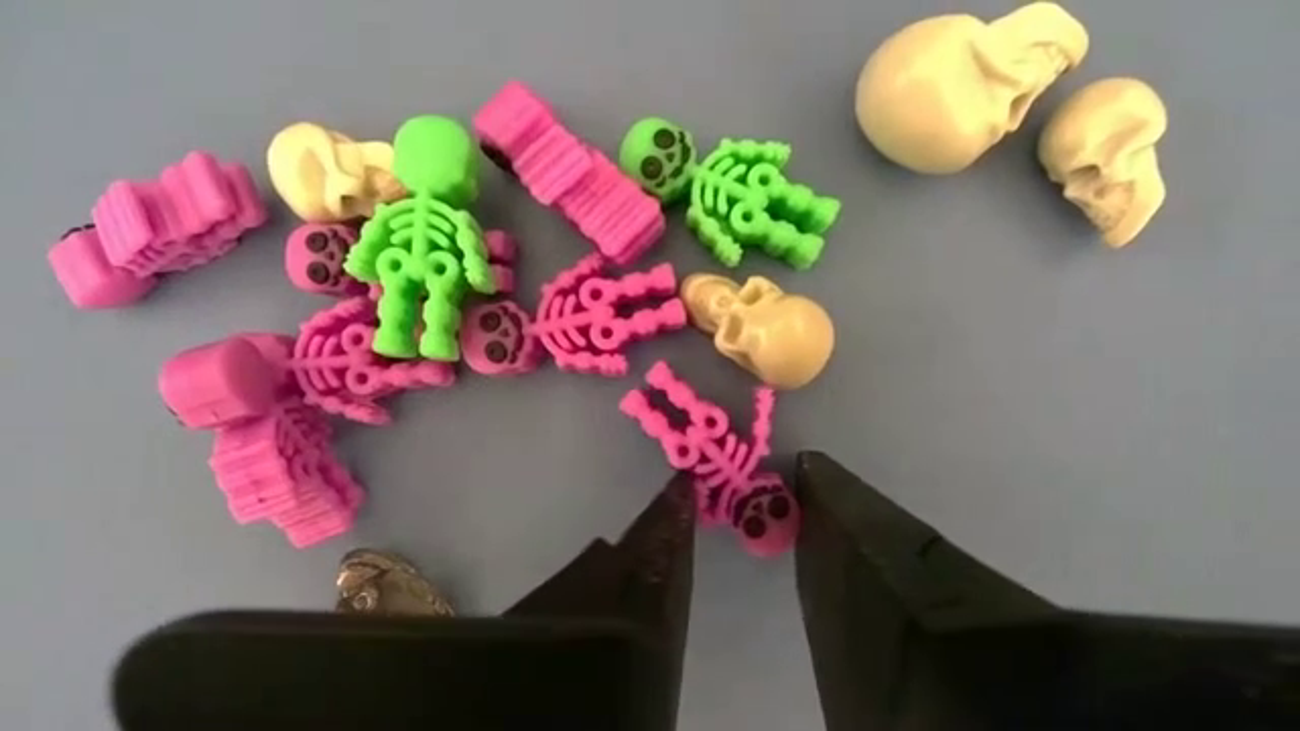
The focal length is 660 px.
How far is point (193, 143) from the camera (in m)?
0.112
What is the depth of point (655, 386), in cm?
10.7
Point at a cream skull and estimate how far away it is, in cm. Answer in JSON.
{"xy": [766, 329], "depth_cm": 9.6}
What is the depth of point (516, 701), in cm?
3.6
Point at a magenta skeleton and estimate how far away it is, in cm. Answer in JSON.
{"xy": [716, 451], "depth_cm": 10.0}
